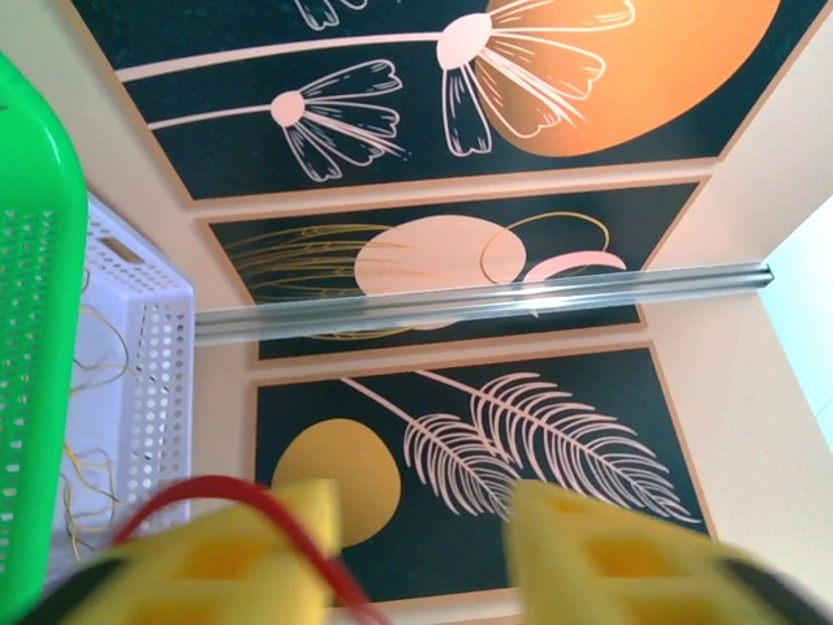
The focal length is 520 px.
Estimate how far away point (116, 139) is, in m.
0.49
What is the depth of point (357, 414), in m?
0.77
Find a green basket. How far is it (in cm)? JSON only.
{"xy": [42, 179], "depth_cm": 37.6}
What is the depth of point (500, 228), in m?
0.69
